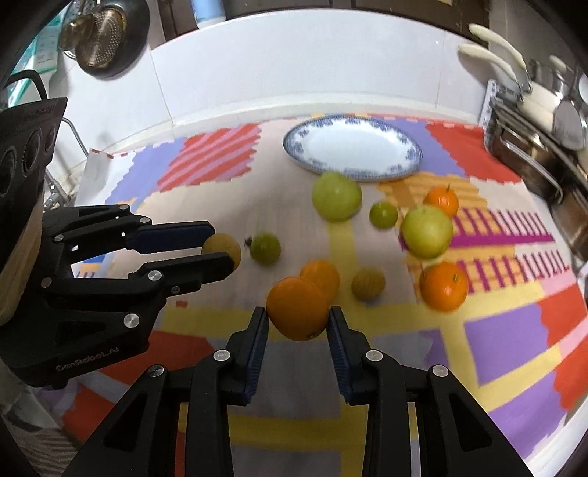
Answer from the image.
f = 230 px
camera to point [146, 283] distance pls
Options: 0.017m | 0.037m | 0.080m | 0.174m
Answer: 0.080m
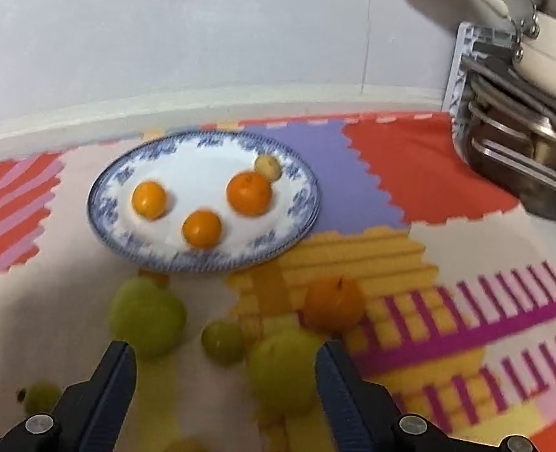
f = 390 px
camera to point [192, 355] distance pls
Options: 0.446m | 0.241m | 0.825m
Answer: 0.241m
